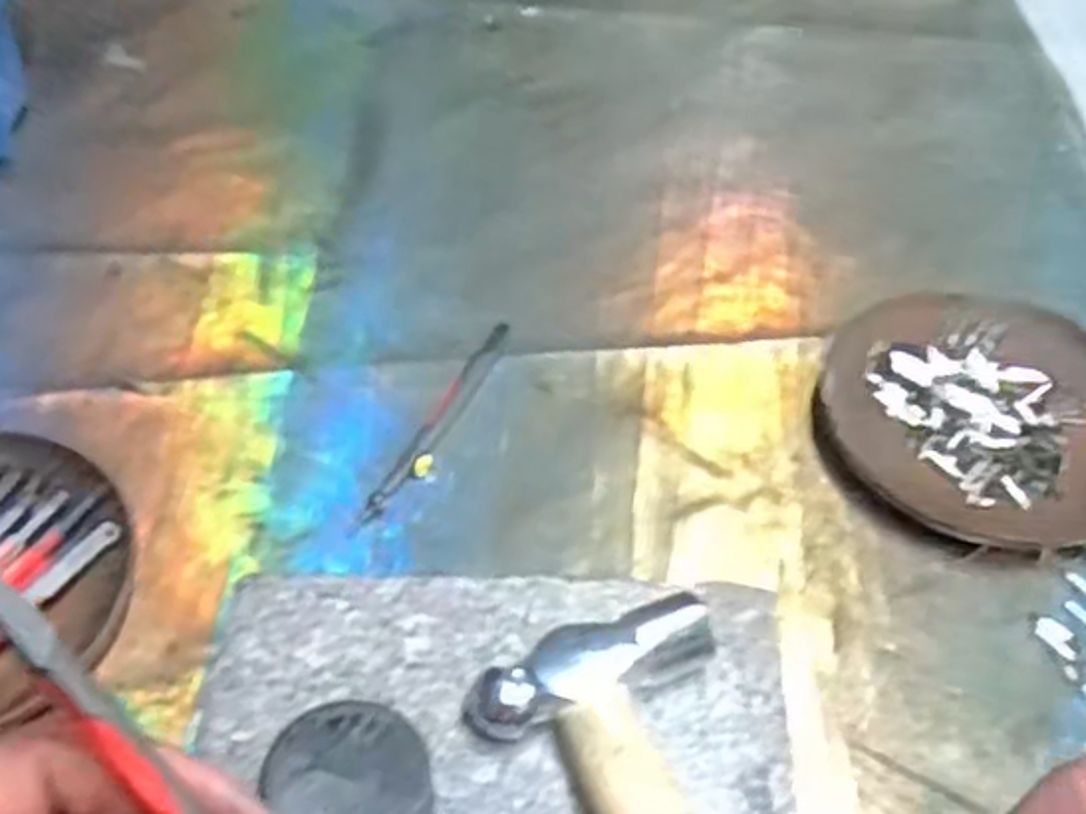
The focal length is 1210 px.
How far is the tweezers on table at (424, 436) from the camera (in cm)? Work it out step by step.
Edge pixels: (510, 327), (366, 524)
True size ≈ 8.7 cm
Size in the image = √((510 − 366)² + (524 − 327)²) = 244 px
Distance = focal length × true size / size in the image = 1210 × 8.7 / 244 = 43.1 cm
